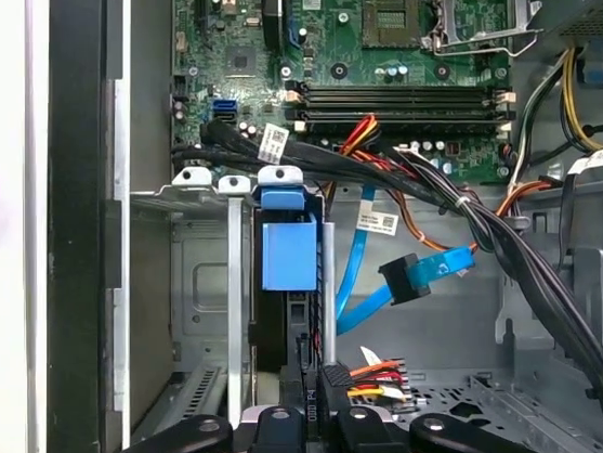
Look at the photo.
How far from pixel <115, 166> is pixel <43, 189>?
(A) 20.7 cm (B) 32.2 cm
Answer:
A
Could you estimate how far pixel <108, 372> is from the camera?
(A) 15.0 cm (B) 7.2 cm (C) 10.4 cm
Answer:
A
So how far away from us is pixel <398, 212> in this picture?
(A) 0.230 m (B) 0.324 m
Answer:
B
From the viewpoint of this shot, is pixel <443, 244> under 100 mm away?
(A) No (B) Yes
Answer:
A
